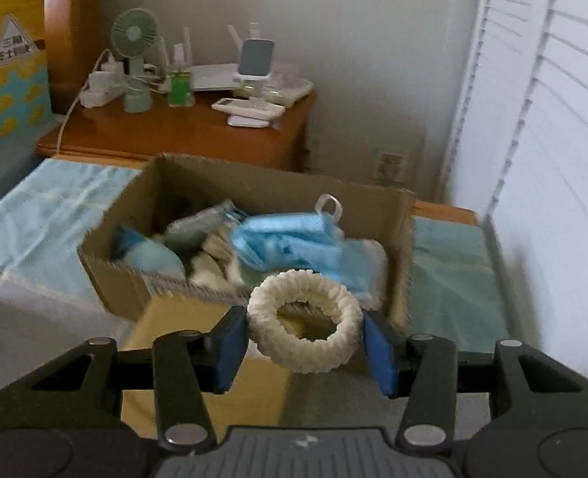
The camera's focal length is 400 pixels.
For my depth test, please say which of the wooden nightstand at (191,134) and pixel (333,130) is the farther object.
pixel (333,130)
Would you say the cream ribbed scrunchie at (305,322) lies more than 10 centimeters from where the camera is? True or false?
true
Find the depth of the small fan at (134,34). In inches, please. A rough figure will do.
26 inches
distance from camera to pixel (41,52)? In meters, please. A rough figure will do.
0.68 meters
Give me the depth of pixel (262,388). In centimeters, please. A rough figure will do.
19 centimeters
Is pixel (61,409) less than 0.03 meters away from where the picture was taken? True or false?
false
